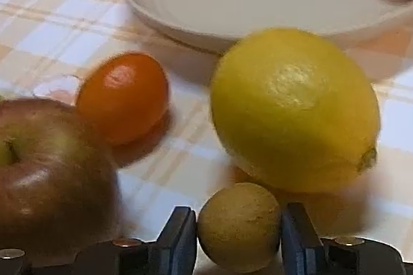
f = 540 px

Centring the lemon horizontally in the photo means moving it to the left.
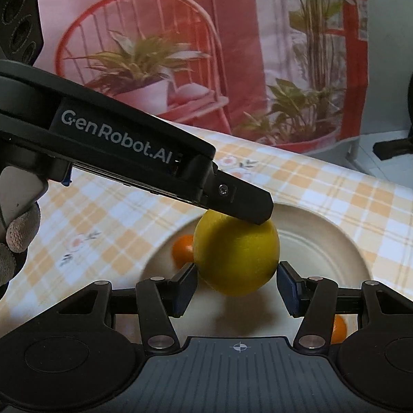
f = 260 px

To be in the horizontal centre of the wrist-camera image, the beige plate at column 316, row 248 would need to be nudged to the left.
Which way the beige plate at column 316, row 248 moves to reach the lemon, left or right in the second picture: left.
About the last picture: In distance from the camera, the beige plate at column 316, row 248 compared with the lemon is farther.
